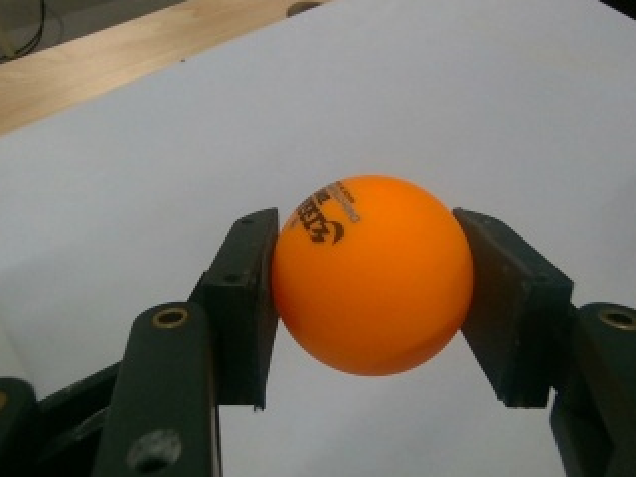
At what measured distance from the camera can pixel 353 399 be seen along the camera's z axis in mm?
220

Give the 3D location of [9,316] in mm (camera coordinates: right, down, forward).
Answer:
(-165, 42, 232)

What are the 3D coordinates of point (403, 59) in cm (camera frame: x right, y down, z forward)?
(7.3, -15.4, 37.4)

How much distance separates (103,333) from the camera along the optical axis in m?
0.23

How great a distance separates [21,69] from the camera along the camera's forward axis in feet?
1.19

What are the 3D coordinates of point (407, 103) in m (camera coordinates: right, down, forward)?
(0.071, -0.106, 0.344)

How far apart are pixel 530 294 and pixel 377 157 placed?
0.25 metres

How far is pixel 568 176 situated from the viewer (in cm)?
31.6

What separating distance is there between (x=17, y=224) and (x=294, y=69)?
0.23 m

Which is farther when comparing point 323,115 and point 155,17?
point 155,17

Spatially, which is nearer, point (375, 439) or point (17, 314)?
point (375, 439)

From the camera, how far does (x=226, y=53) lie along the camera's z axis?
1.183 ft

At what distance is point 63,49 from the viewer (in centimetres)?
38.1

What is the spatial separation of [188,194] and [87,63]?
19.2 cm

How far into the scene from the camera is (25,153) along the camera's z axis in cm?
29.1

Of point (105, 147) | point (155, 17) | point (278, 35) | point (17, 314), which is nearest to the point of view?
point (17, 314)

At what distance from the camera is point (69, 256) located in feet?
0.83

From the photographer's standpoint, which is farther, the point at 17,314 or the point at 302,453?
the point at 17,314

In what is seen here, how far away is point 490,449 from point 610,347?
0.582ft

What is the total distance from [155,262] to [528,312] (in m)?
0.22

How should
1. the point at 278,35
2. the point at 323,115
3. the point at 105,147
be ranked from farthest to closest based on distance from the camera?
the point at 278,35 > the point at 323,115 > the point at 105,147

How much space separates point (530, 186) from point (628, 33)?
0.819 feet

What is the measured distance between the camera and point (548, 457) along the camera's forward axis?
0.695 feet
